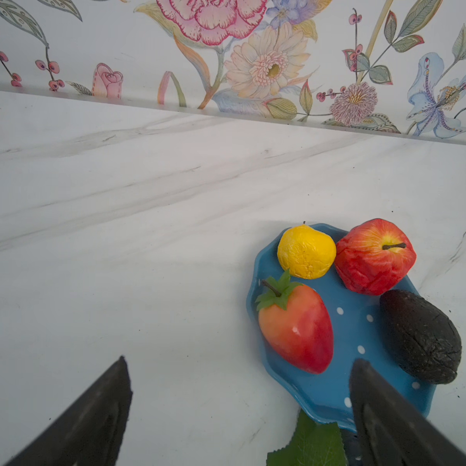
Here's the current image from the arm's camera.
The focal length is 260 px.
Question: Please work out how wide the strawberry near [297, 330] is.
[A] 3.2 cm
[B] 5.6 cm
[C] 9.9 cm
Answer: [B] 5.6 cm

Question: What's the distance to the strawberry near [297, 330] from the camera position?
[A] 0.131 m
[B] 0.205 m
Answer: [B] 0.205 m

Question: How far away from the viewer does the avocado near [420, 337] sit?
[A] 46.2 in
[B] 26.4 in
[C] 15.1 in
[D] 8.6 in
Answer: [D] 8.6 in

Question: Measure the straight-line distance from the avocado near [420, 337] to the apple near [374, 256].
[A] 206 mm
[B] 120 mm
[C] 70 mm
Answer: [C] 70 mm

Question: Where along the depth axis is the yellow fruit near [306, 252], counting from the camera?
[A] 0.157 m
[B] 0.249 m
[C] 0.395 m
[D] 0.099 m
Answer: [B] 0.249 m

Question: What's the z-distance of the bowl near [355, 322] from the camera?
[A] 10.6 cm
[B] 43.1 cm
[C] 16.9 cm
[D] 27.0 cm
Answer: [D] 27.0 cm

